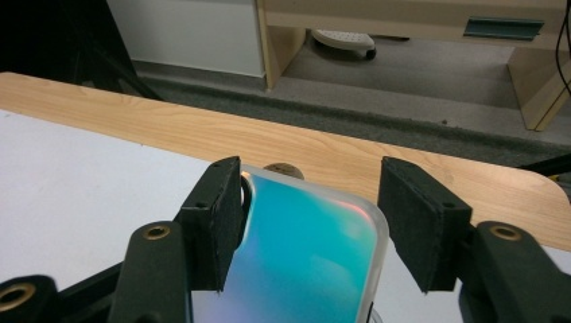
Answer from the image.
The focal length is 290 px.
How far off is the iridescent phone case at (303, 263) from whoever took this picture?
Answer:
Somewhere near 91 millimeters.
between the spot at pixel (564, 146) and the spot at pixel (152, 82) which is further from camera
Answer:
the spot at pixel (152, 82)
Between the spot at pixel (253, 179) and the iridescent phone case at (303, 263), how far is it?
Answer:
35 millimeters
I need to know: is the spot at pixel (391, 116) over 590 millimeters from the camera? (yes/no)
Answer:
Yes.
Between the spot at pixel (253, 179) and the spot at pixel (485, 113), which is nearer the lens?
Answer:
It's the spot at pixel (253, 179).
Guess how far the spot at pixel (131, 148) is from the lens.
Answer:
302 millimeters from the camera.
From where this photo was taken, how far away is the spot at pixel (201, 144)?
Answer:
Approximately 332 millimeters.
